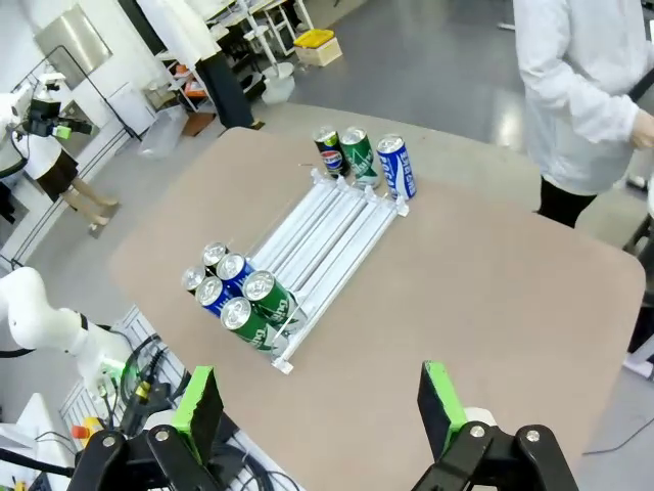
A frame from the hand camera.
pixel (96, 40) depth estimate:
3.08 m
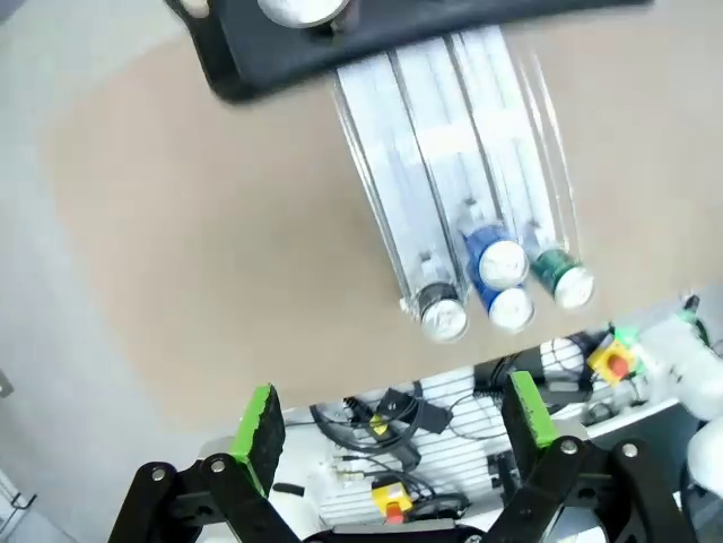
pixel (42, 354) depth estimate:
1.62 m
